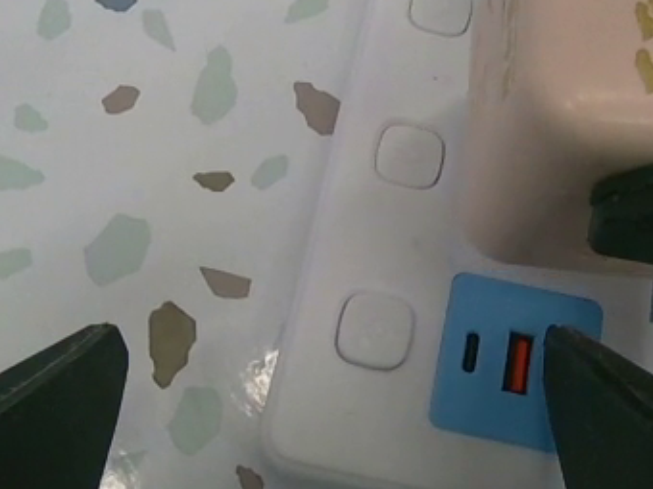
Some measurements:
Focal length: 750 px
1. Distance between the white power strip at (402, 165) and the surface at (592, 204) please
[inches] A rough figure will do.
3
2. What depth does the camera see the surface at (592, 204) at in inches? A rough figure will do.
4
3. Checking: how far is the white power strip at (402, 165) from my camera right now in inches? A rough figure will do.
7
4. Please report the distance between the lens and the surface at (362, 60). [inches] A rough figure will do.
7
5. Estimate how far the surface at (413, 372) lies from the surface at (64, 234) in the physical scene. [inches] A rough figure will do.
4
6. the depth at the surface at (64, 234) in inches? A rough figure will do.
8
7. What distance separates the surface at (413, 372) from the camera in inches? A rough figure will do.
6
